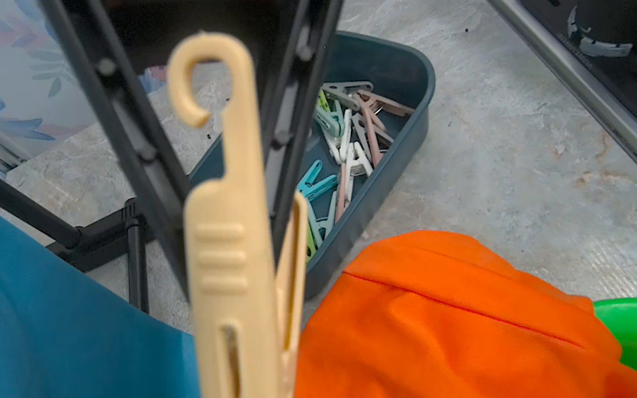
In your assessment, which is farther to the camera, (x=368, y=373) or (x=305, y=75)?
(x=368, y=373)

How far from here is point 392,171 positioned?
373 mm

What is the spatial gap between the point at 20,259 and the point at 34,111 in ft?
1.827

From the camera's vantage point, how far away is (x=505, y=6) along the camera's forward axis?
467mm

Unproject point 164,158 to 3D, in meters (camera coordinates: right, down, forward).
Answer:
(-0.027, -0.007, 0.071)

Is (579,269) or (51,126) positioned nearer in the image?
(579,269)

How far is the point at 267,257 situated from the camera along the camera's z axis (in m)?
0.067

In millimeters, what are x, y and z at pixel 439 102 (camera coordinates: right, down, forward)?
(114, -88, 440)

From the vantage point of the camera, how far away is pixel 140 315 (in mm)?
287

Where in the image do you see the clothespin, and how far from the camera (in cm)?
(235, 318), 6.8 cm

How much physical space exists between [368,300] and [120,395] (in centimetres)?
16.2

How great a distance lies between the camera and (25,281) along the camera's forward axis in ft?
0.648

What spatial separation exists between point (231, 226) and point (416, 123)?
0.315 metres

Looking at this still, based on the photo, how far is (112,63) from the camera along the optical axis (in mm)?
65

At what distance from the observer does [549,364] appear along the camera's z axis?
0.220 m

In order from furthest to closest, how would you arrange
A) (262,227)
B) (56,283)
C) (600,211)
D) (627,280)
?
(600,211) > (627,280) > (56,283) > (262,227)

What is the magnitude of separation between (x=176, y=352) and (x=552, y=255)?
0.956 feet

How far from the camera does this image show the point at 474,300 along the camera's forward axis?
0.759ft
